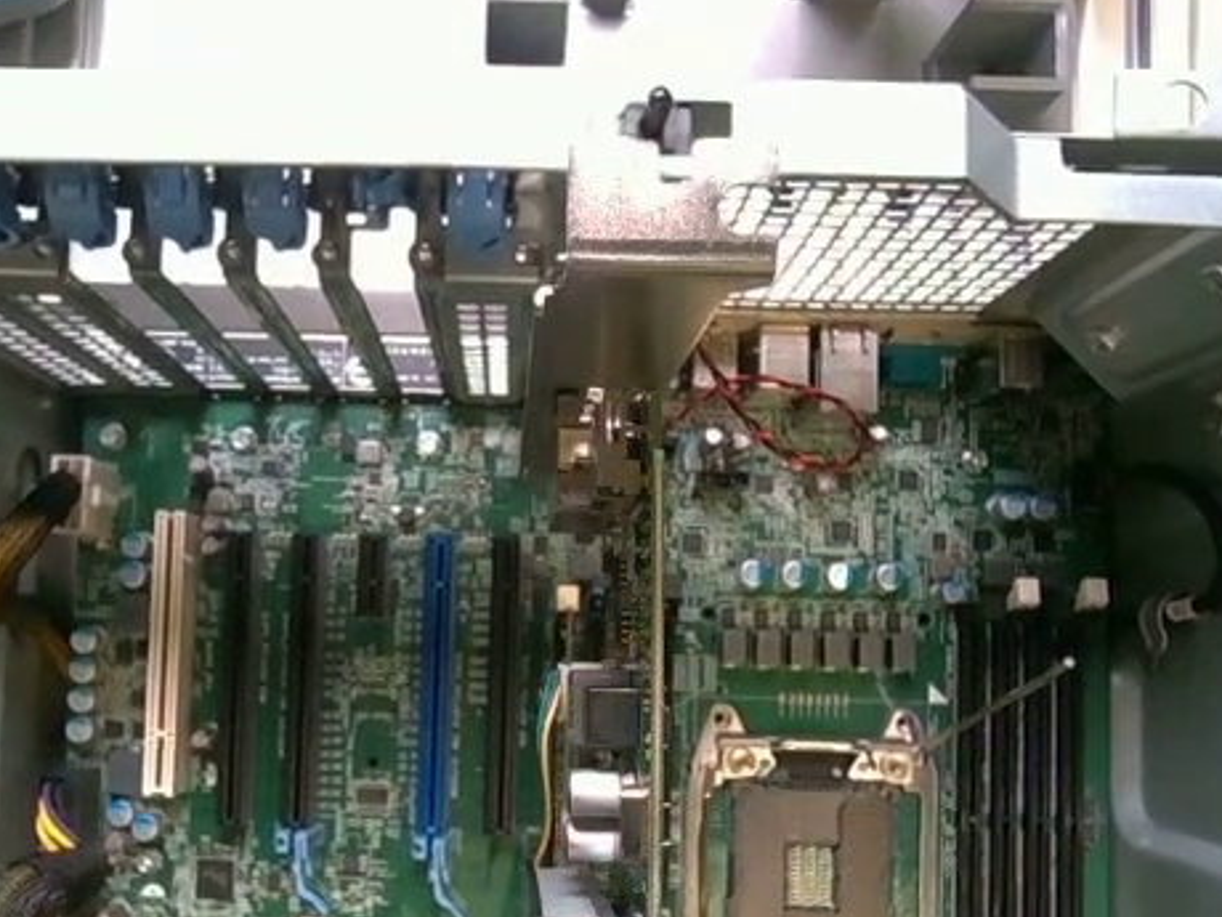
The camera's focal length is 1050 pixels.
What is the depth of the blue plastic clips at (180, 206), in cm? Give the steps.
True size ≈ 1.4 cm
Endpoints: (143, 213), (211, 201)
Size in the image = √((211 − 143)² + (213 − 201)²) = 69 px
Depth = focal length × true size / size in the image = 1050 × 1.4 / 69 = 21.3 cm
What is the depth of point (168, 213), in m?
0.209
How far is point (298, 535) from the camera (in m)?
0.323
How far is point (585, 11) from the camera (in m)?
0.352
